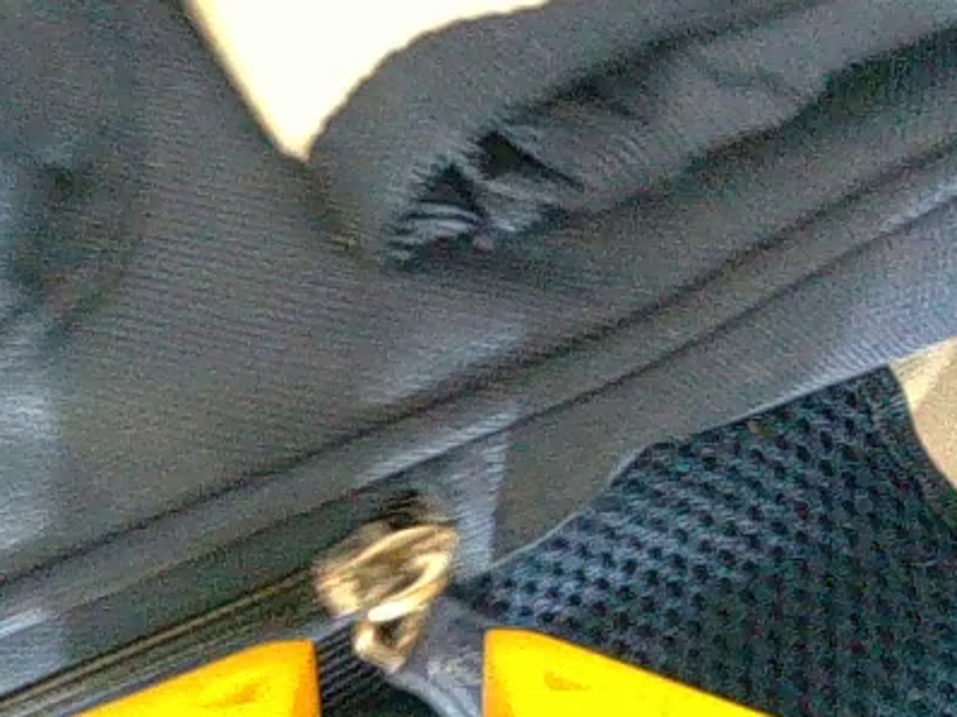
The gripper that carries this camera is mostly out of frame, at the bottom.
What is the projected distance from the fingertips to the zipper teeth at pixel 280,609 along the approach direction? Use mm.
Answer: 12 millimetres
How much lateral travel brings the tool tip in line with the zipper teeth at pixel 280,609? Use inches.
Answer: 0.5 inches left
